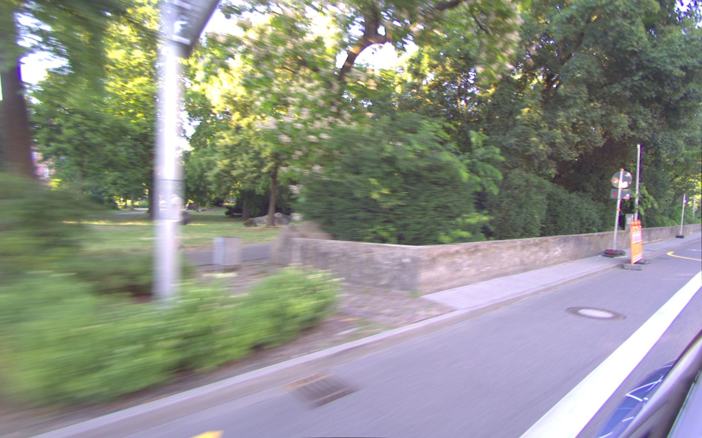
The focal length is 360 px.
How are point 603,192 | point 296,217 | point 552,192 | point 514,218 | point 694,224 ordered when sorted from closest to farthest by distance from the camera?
point 296,217 < point 514,218 < point 552,192 < point 603,192 < point 694,224

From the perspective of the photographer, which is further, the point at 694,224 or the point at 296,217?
the point at 694,224

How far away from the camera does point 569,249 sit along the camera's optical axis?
10.6 m

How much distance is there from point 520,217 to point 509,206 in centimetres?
47

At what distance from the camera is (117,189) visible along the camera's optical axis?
29.0 m

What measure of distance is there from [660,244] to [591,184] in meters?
4.92

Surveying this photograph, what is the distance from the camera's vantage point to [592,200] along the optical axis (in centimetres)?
1560

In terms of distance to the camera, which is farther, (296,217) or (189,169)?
(189,169)

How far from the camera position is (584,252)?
11582 millimetres

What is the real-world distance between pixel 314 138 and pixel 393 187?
2.99 metres

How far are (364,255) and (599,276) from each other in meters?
6.33

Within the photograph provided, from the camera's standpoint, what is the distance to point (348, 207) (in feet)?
24.9

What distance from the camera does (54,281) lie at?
11.3ft

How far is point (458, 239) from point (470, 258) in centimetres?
127

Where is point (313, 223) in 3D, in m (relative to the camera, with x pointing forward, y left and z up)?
(8.20, 0.74, -0.19)

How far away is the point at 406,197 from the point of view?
302 inches

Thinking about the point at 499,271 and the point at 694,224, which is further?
the point at 694,224

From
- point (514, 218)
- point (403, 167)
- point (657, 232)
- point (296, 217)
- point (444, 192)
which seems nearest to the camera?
point (403, 167)

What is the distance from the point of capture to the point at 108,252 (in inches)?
234

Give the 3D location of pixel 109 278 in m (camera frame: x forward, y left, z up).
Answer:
(4.88, 3.18, -0.83)

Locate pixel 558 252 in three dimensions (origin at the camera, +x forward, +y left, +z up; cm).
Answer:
(1008, -590, -100)

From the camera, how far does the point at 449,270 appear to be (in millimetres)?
6576

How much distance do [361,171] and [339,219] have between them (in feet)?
3.90
